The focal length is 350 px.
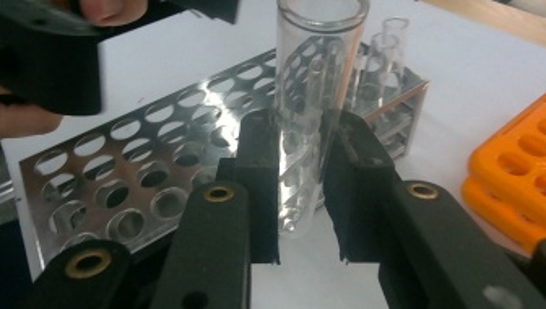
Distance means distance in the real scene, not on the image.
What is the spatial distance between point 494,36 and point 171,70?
35.9 centimetres

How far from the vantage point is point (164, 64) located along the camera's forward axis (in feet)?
1.30

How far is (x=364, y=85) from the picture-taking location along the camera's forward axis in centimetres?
23.1

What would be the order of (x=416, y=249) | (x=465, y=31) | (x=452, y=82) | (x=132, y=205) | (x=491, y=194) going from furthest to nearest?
(x=465, y=31) → (x=452, y=82) → (x=491, y=194) → (x=132, y=205) → (x=416, y=249)

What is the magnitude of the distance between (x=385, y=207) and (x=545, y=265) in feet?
0.09

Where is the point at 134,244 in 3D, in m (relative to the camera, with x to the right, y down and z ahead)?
(-0.065, 0.042, 0.167)

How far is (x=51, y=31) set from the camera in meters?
0.07

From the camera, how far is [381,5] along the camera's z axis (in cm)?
45.0

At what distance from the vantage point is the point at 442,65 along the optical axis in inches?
14.02

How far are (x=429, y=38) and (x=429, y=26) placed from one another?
2.7 cm

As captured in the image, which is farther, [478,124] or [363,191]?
[478,124]

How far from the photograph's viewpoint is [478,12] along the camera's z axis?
453mm

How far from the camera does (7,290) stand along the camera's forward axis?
0.28 metres

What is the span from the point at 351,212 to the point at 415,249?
0.02m

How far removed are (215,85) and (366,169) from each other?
0.19 m

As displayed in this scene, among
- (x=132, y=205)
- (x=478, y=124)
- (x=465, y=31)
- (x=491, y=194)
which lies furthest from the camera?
(x=465, y=31)

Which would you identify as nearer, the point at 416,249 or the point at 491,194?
the point at 416,249

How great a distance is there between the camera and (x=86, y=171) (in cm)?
20.3

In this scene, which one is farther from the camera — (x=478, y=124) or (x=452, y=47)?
(x=452, y=47)

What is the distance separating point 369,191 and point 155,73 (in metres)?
0.36

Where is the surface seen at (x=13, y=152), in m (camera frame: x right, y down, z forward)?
(-0.234, -0.002, 0.317)

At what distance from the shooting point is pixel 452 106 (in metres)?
0.32

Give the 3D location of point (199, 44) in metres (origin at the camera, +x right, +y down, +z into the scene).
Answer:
(-0.088, -0.132, 0.420)
